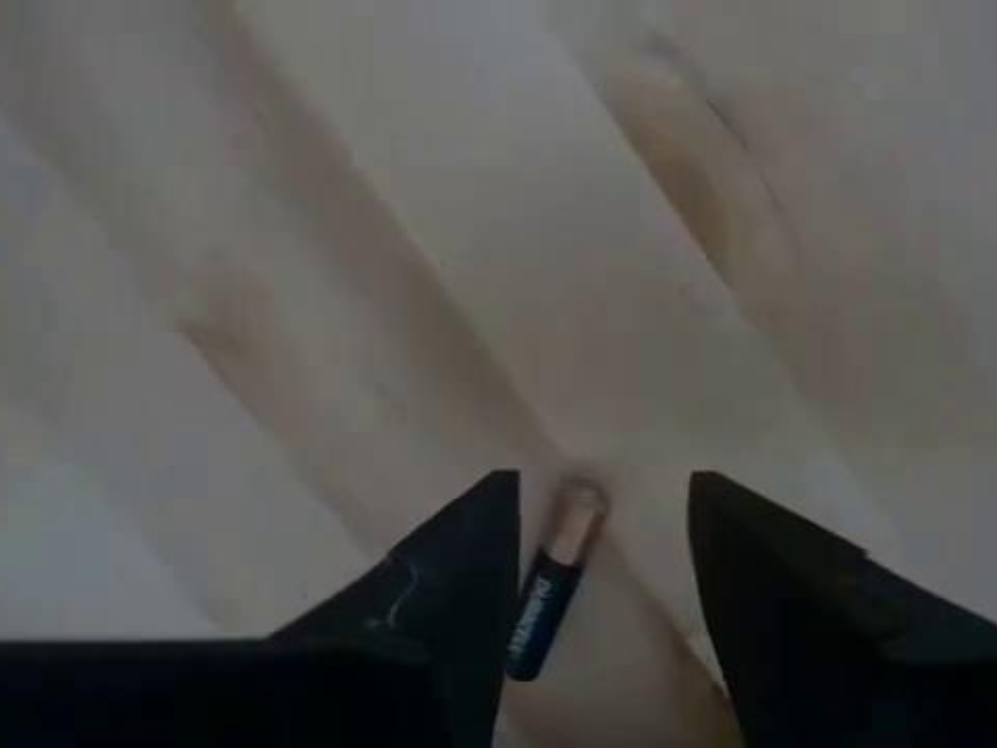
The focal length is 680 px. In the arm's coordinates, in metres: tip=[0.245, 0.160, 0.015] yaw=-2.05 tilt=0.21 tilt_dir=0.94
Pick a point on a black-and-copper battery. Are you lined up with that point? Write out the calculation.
Black-and-copper battery: at (584, 505)
Going straight down, the gripper lands at: (623, 438)
Gap right in the picture ≈ -0.008 m
Gap up in the picture ≈ -0.015 m
Picture right, in the arm's axes = (cos(yaw), sin(yaw)) = (cos(-2.05), sin(-2.05)) = (-0.461, -0.887)
Picture up, in the arm's axes = (-sin(yaw), cos(yaw)) = (0.887, -0.461)
Move = gap right * picture right + gap up * picture up = -0.008 * (-0.461, -0.887) + (-0.015) * (0.887, -0.461) = (-0.010, 0.014) m
Target = tip + move = (0.245, 0.160) + (-0.010, 0.014) = (0.235, 0.174) m
Distance to move = sqrt((-0.010)^2 + 0.014^2) = 0.017 m
Lined up (within 0.02 m)? 0.017 < 0.02, so yes
